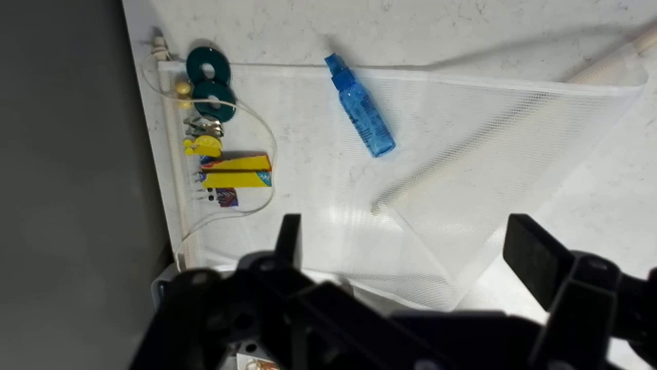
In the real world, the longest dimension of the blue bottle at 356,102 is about 12.5 cm.
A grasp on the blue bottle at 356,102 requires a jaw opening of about 3.2 cm.
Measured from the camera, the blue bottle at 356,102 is 41.6 cm away.
